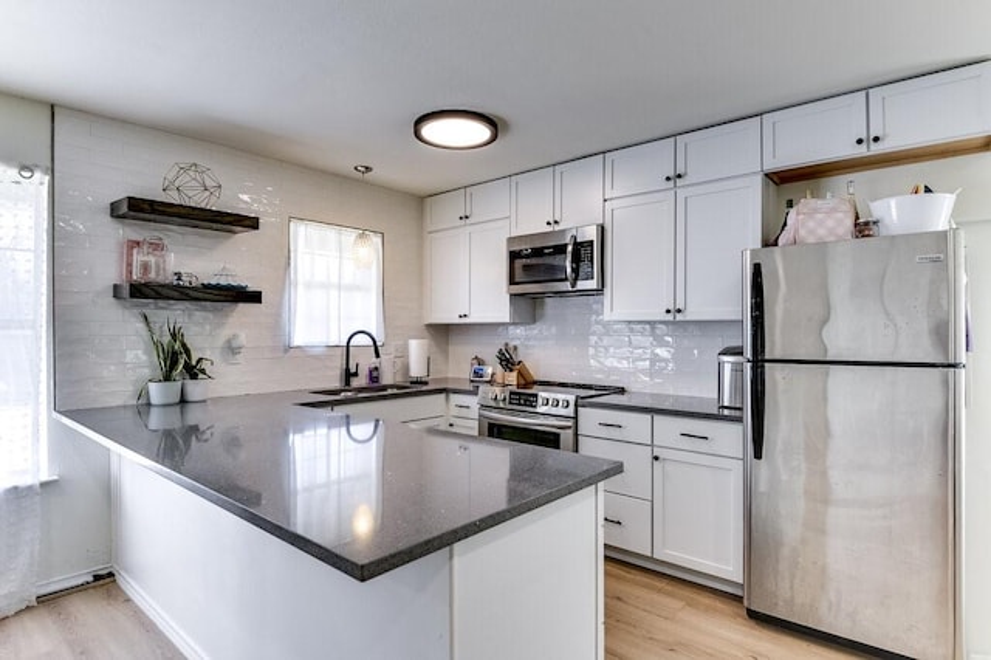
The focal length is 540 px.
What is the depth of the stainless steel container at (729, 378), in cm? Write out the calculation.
Endpoints: (730, 346), (730, 409)
Physical size ≈ 32.5 cm
Apparent size = 409 − 346 = 63 px
Distance from the camera = focal length × physical size ÷ apparent size = 540 × 32.5 ÷ 63 = 278.6 cm
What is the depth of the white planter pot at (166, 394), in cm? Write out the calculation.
Endpoints: (147, 393), (182, 393)
Physical size ≈ 18.2 cm
Apparent size = 182 − 147 = 35 px
Distance from the camera = focal length × physical size ÷ apparent size = 540 × 18.2 ÷ 35 = 280.8 cm
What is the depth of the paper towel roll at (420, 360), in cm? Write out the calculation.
Endpoints: (419, 338), (419, 381)
Physical size ≈ 33.5 cm
Apparent size = 381 − 338 = 43 px
Distance from the camera = focal length × physical size ÷ apparent size = 540 × 33.5 ÷ 43 = 420.7 cm
